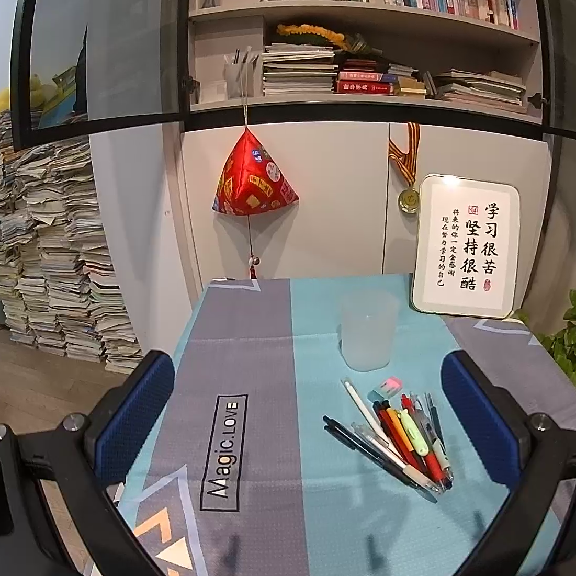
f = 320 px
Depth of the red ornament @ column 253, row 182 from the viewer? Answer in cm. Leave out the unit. 63.9
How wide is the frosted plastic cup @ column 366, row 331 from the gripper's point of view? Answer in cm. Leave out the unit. 7.3
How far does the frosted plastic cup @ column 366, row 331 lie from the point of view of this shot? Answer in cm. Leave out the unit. 38.6
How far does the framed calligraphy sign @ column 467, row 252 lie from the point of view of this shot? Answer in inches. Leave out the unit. 20.0
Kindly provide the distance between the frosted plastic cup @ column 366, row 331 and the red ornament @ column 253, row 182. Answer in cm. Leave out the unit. 40.2
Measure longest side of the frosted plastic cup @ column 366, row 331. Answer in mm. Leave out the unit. 112
